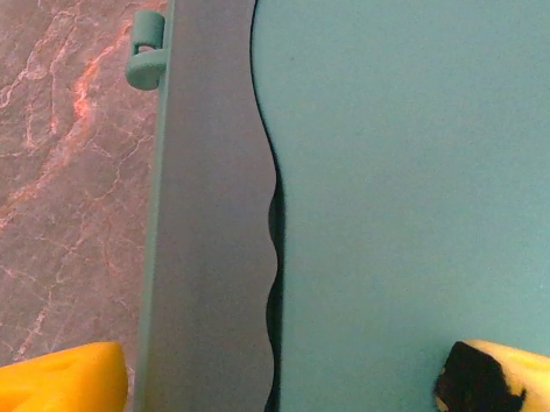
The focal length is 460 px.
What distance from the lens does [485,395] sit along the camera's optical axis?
3.19 inches

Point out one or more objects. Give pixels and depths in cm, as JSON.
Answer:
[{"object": "lid", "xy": [439, 171], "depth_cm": 9.4}]

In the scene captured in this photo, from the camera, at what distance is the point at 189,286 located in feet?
0.270

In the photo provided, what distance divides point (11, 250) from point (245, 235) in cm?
18.3

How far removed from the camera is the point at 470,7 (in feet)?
0.331

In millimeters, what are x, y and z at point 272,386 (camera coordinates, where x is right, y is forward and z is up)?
(0, 83, -33)

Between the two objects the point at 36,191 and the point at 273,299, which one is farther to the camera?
the point at 36,191

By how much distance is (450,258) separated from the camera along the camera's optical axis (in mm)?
92

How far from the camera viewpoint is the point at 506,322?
92mm

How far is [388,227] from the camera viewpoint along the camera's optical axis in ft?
0.298

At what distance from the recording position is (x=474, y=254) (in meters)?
0.093

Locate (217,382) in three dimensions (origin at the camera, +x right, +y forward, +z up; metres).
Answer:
(-0.010, 0.080, -0.031)

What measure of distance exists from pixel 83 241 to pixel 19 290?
3.6 centimetres

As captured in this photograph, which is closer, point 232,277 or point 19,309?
point 232,277

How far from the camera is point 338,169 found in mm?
91

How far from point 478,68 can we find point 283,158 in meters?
0.049
